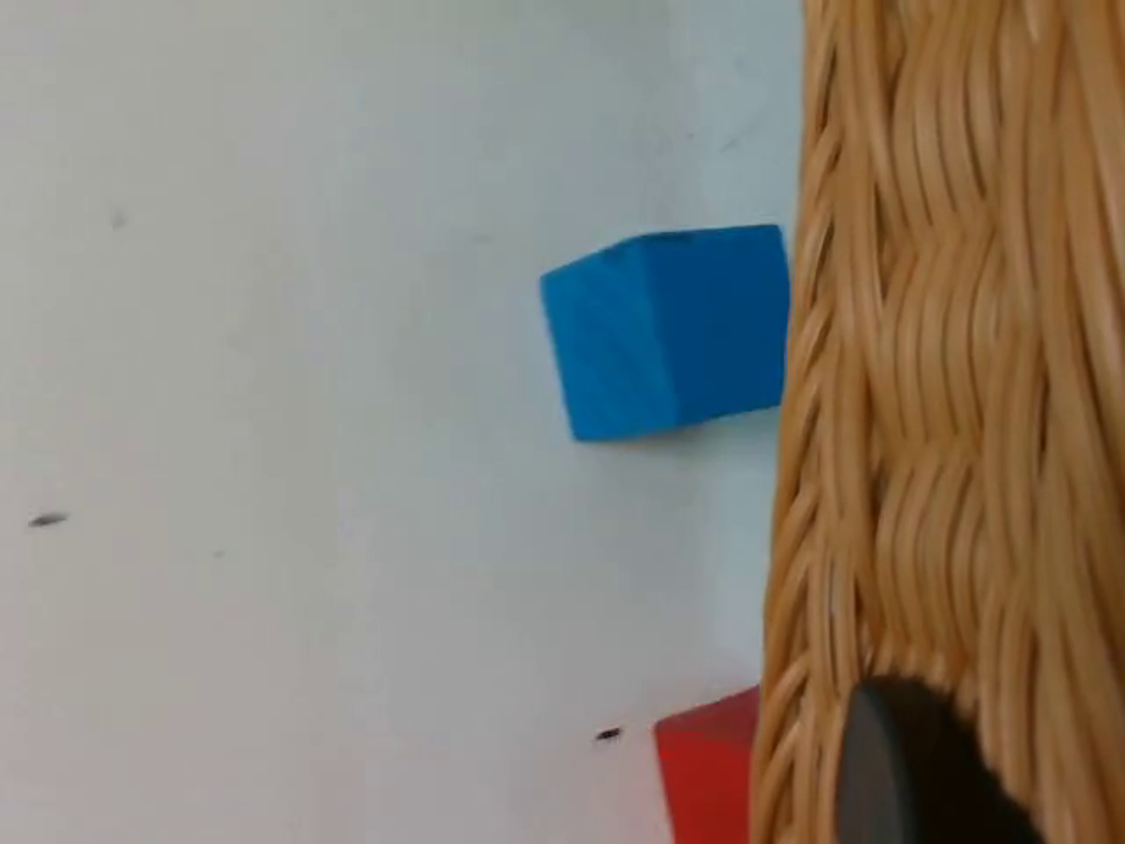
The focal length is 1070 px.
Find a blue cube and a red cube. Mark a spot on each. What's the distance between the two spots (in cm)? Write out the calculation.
Blue cube: at (670, 324), depth ≈ 28.0 cm
Red cube: at (705, 746), depth ≈ 30.1 cm
Difference across the image ≈ 11.6 cm
Depth difference = 30.1 − 28.0 = 2.1 cm
Total distance = √(difference across the image² + depth difference²) = √(11.6² + 2.1²) = 11.8 cm
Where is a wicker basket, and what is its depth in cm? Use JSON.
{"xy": [951, 514], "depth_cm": 10.4}
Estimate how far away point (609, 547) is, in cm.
32.5
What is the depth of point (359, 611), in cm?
28.2
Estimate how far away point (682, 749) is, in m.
0.310
